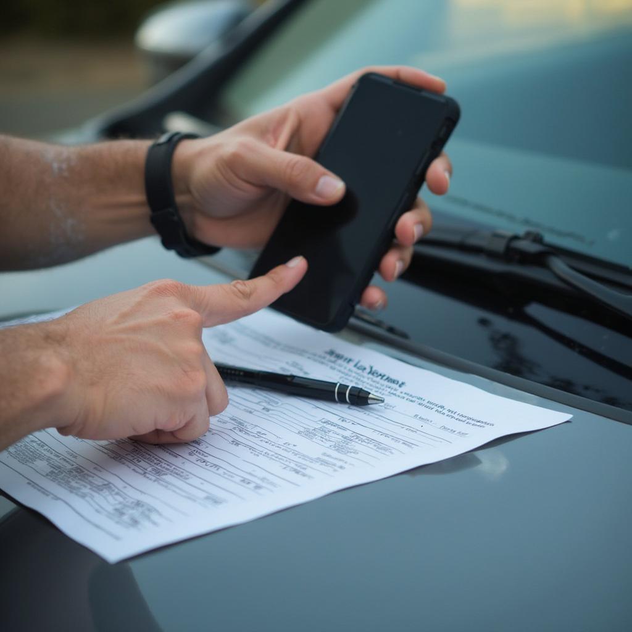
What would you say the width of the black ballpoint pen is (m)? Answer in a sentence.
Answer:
Edge to edge, the black ballpoint pen spans 0.009 m.
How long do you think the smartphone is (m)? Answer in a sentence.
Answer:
Measured end to end, the smartphone is approximately 0.149 m.
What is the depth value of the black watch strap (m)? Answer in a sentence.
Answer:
The z-distance from the camera to the black watch strap is 0.769 m.
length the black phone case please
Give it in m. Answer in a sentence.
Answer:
The maximum extent of the black phone case is roughly 0.148 m.
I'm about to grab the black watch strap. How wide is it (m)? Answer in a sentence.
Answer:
Edge to edge, the black watch strap spans 0.017 m.
